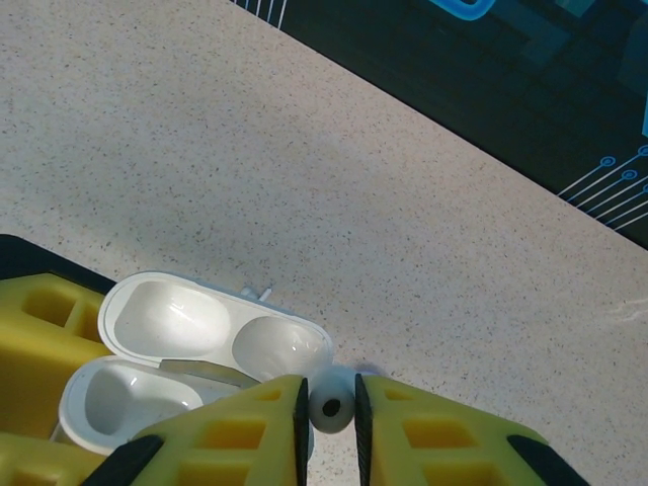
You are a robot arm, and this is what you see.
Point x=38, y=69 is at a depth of 0.442 m.
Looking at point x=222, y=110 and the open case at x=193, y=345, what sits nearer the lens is the open case at x=193, y=345.
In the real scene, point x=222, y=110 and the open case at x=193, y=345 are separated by 0.450 m, point to point.
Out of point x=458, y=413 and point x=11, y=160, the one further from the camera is point x=11, y=160.
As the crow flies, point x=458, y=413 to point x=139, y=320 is 0.072 m.
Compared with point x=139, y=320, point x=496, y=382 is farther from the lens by 0.356 m.
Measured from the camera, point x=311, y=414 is 0.091 m away.
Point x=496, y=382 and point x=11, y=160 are 0.564 m apart.
